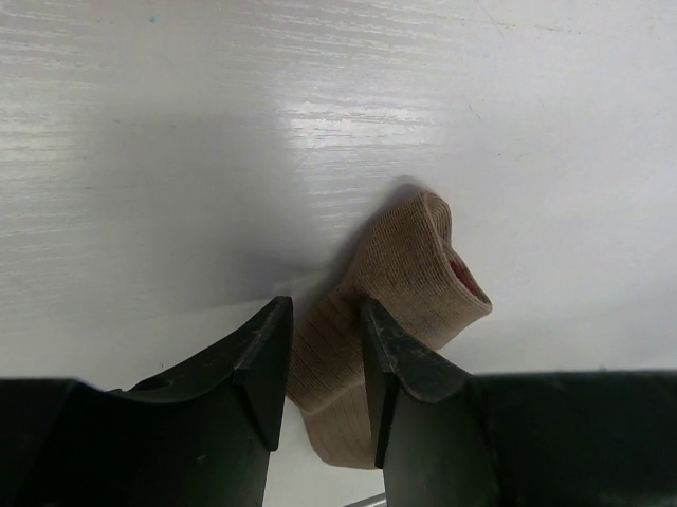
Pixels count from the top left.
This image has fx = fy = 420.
1. Please say distance from gripper finger tip until the tan sock near column 405, row 266. No need to be exact. Answer in a sentence.
It's 3cm.
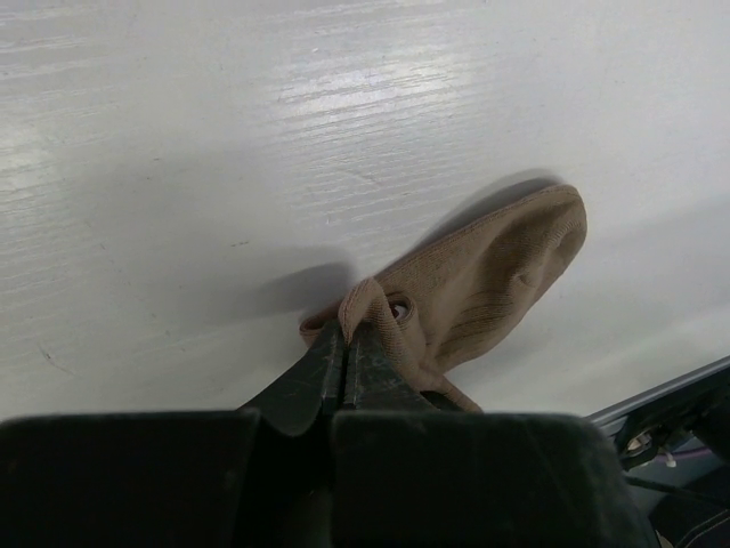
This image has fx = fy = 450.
2. Please say distance from gripper finger tip until the tan sock. No need to be exact. Answer in a sentence.
It's 5cm.
